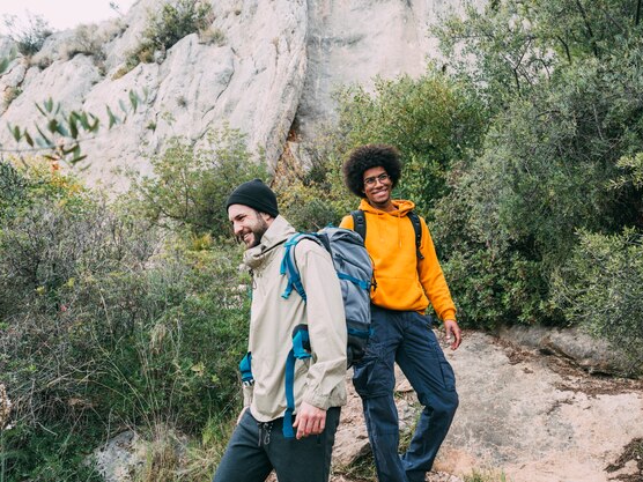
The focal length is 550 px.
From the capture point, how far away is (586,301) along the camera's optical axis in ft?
14.1

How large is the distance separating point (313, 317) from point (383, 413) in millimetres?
1160

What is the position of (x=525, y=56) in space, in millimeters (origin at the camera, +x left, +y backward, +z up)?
(-2841, -7664, 2575)

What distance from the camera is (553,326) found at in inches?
250

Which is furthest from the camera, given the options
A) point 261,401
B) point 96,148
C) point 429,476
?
point 96,148

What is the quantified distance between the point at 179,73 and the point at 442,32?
12.4 m

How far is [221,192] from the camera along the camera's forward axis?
11.6 meters

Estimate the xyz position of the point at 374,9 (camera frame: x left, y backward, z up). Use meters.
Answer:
(-1.63, -17.04, 7.15)

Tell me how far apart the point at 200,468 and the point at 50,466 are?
4.09 ft

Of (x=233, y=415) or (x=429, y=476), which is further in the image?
(x=233, y=415)

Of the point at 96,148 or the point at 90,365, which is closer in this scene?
the point at 90,365

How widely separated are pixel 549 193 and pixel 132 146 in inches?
593

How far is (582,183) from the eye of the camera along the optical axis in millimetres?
5501

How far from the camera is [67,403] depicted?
5.02m

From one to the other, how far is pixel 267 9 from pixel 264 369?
17.3 meters

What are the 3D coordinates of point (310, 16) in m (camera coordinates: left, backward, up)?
(0.33, -16.63, 6.76)

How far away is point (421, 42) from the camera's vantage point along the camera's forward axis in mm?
16050

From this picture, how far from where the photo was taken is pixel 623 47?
5538 mm

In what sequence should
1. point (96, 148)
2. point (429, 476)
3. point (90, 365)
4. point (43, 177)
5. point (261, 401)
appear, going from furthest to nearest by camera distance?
point (96, 148), point (43, 177), point (90, 365), point (429, 476), point (261, 401)

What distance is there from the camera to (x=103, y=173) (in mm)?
17764

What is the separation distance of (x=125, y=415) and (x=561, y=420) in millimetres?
3923

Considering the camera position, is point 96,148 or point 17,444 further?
point 96,148

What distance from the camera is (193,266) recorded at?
250 inches
